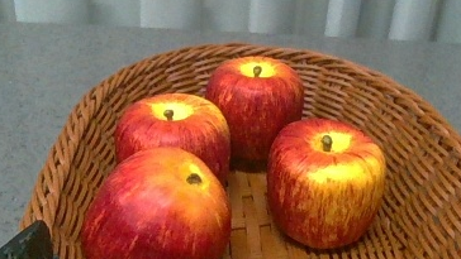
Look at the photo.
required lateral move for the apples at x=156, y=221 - Left.
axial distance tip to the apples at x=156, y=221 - 0.093 meters.
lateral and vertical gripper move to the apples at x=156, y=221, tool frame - Left: 0.032 meters / down: 0.079 meters.
